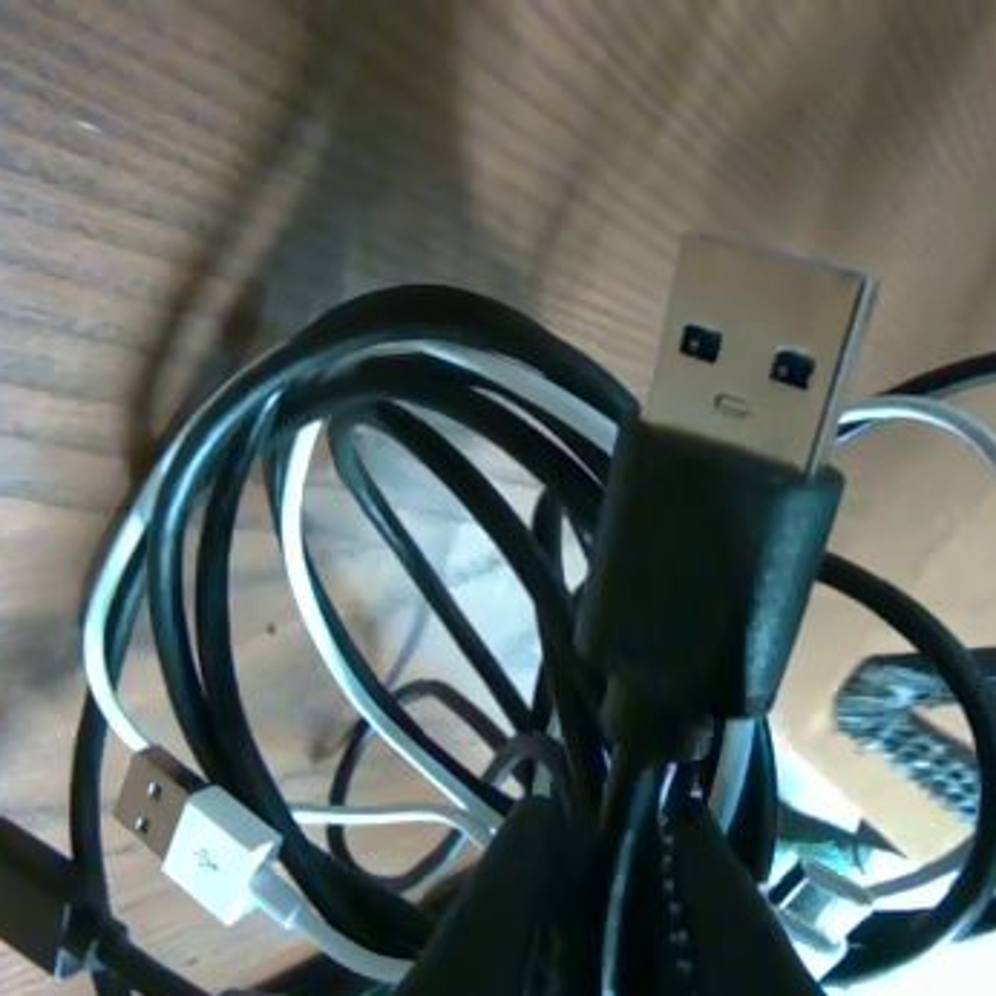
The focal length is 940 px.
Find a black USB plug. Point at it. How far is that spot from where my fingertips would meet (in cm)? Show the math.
Where the fingertips would meet: at (604, 850), depth ≈ 9.5 cm
Black USB plug: at (726, 490), depth ≈ 9.2 cm
Forward = object depth - fingertip depth = 9.2 - 9.5 = -0.3 cm
Right of the fingertips ≈ 1.2 cm
Down from the fingertips ≈ -3.7 cm
Distance = √(forward² + right² + down²) = √((-0.3)² + 1.2² + (-3.7)²) = 3.9 cm
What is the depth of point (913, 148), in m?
0.274
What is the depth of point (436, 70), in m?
0.134
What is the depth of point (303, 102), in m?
0.123
